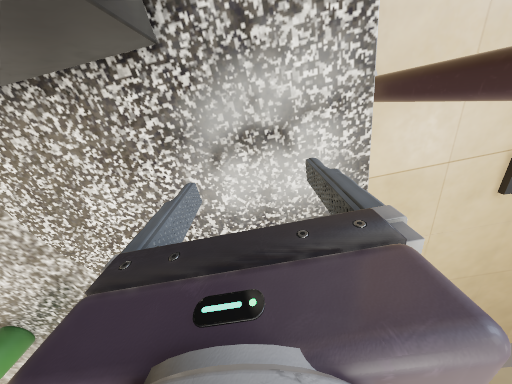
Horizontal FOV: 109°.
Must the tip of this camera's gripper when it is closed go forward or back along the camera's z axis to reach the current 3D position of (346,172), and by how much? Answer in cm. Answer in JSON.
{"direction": "forward", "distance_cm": 5.7}

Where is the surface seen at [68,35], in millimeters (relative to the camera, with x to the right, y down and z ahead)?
(-128, -107, 125)

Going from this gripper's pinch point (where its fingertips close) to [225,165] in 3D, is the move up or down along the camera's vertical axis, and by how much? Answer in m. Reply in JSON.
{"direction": "up", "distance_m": 0.023}

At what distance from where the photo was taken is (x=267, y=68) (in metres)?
0.19

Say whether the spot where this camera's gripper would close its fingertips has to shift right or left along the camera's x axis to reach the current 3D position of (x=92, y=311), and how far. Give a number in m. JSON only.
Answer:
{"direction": "left", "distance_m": 0.045}

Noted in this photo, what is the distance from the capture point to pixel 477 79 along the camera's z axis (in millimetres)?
365

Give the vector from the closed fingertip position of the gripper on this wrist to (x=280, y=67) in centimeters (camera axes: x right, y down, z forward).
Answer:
(3.0, -11.9, 0.5)

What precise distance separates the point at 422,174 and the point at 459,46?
0.69 meters

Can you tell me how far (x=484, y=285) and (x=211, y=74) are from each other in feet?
9.41

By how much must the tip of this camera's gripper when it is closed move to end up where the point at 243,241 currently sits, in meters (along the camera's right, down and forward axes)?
(0.000, 0.030, -0.114)

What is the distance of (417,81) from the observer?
494 millimetres

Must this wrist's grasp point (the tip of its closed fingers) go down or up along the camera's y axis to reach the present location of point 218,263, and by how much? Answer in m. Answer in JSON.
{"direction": "down", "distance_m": 0.035}

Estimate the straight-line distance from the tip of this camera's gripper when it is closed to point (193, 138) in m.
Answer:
0.10

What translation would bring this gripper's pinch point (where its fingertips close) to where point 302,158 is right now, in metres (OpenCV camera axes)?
(0.064, -0.032, 0.048)

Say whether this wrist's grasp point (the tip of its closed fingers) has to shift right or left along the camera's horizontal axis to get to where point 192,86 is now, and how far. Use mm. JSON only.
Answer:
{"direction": "left", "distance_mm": 63}

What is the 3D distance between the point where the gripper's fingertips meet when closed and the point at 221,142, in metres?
0.07

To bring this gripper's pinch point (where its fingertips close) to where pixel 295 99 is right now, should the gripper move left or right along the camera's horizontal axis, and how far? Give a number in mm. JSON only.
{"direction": "right", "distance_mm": 49}

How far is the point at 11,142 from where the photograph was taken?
0.22 metres

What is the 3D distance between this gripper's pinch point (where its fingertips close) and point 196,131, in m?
0.09

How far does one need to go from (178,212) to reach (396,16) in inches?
51.90
